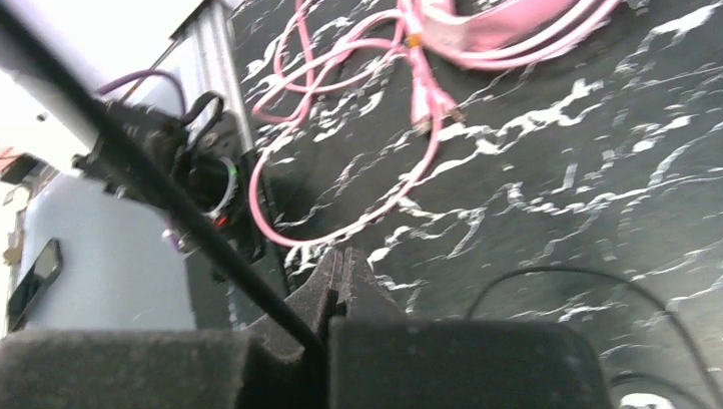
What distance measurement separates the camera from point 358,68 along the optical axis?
1.367ft

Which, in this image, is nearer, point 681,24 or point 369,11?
point 681,24

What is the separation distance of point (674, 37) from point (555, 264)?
0.161 meters

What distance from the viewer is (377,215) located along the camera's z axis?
354mm

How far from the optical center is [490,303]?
285 millimetres

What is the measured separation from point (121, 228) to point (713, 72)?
25.18 inches

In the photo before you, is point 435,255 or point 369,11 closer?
point 435,255

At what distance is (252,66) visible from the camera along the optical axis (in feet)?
1.708

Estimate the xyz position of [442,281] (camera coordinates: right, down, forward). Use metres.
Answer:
(0.057, 0.054, 0.308)

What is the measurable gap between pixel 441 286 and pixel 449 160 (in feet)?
0.314

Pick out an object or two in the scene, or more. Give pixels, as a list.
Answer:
- black cable (141, 169)

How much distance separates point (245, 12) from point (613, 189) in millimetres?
493

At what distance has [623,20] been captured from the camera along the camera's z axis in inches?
11.37

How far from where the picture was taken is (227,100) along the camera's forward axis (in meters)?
0.532

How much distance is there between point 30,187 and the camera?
824 millimetres

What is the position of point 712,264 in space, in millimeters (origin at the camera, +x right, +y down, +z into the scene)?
(187, 32, 226)

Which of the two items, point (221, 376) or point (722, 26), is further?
point (722, 26)

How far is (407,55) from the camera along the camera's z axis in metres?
0.387
